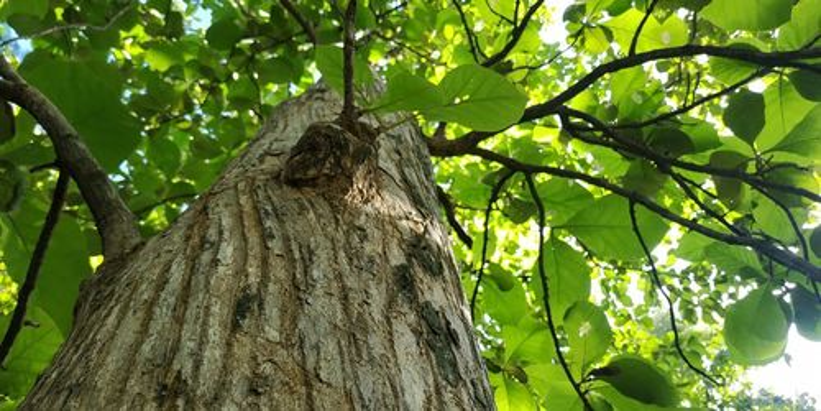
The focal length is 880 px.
What's the depth to pixel (472, 99)? (in metres)
1.06

depth of the sunlit leaf at (478, 99)
(in metres)
1.06

Straight-line distance, the bark knot at (330, 158) to the sunlit leaf at (478, 99)? (in metres)
0.19

